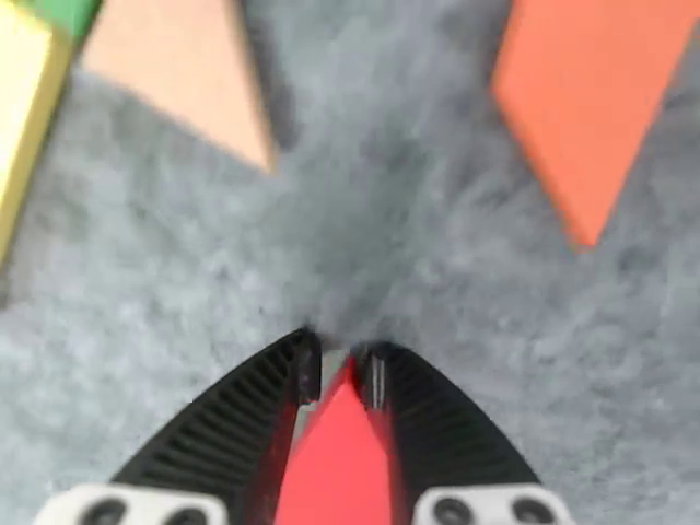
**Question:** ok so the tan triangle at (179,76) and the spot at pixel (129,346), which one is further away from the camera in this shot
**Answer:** The spot at pixel (129,346) is deeper.

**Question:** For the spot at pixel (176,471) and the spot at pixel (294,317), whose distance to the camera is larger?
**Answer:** Farther: the spot at pixel (294,317)

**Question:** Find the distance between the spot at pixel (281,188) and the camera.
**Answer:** Estimated at 100mm.

